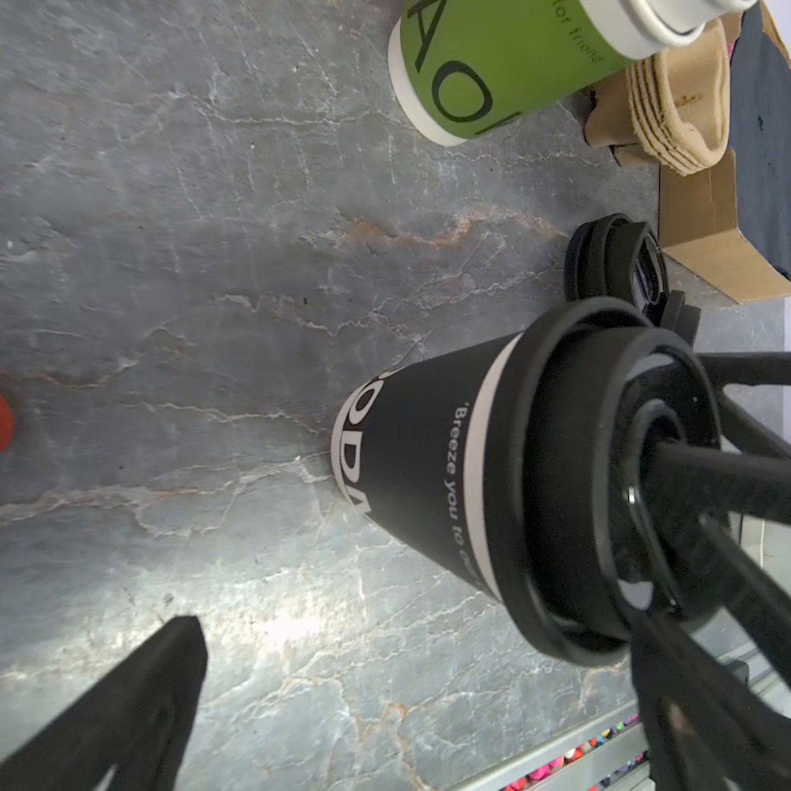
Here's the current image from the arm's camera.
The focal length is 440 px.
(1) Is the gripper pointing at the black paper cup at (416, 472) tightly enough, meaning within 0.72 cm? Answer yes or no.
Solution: no
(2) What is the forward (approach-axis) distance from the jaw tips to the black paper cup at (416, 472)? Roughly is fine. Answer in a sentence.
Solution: The black paper cup at (416, 472) lies ahead of the gripper tips, along the gripper axis, by 3 cm.
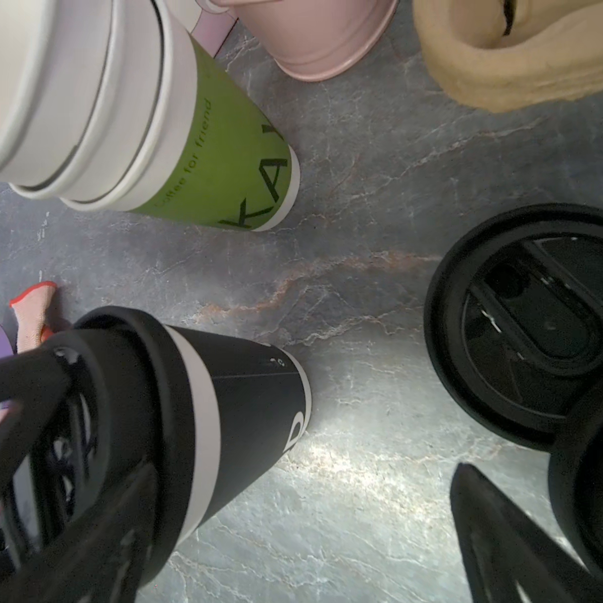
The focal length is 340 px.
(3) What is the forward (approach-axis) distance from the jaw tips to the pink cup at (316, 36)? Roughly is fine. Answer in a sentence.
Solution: The pink cup at (316, 36) lies ahead of the gripper tips, along the gripper axis, by 15 cm.
